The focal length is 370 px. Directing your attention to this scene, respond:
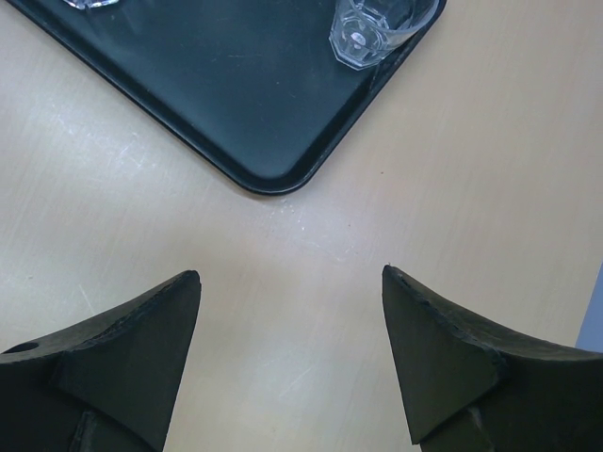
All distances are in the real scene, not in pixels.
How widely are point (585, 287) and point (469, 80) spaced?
0.698 feet

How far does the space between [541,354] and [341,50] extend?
28.3cm

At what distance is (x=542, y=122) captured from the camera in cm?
32.8

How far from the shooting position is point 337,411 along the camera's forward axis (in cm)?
29.2

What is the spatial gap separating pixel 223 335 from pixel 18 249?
6.13 inches

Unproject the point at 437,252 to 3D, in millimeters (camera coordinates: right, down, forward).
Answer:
(111, 20, 308)

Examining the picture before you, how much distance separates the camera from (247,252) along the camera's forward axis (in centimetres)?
28.3

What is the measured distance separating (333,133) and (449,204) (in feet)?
0.39

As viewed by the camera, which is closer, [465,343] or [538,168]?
[465,343]

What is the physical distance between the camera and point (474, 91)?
1.041 feet

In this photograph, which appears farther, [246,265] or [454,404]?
[246,265]

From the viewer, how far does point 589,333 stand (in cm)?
33.0

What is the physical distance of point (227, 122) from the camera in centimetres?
28.1

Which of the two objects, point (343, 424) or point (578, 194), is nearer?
point (343, 424)

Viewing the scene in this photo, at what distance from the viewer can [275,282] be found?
0.29 m

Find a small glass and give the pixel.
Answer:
(372, 28)

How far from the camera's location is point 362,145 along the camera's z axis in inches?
11.79

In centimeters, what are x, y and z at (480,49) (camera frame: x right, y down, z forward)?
(15.4, -15.6, 31.9)
